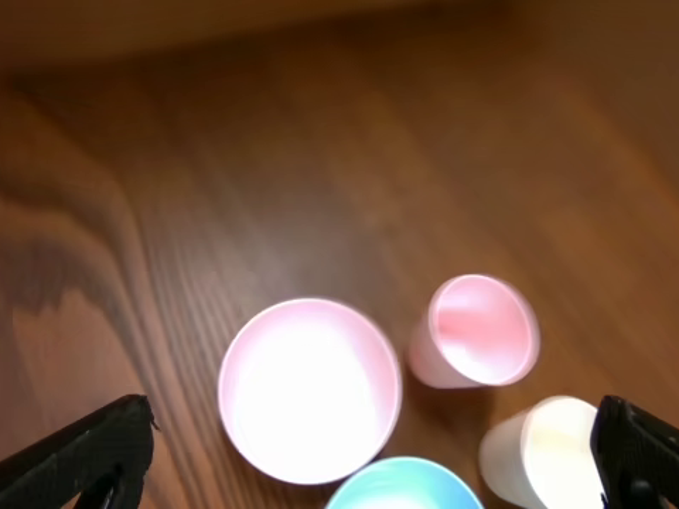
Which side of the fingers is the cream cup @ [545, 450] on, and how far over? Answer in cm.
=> 10.7 centimeters to the right
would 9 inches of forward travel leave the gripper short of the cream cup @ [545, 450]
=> no
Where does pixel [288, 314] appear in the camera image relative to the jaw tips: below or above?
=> above
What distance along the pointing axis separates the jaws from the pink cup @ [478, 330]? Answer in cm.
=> about 23.1 centimeters
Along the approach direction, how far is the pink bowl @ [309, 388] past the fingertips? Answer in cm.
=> about 19.4 centimeters
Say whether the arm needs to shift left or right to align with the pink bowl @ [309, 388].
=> left
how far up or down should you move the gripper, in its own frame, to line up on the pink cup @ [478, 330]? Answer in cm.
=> 14.2 centimeters down
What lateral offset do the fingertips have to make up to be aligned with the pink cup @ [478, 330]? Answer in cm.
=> 8.1 centimeters to the right
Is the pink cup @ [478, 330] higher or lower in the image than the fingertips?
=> higher
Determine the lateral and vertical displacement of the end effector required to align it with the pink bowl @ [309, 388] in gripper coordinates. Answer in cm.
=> 5.0 centimeters to the left and 16.8 centimeters down
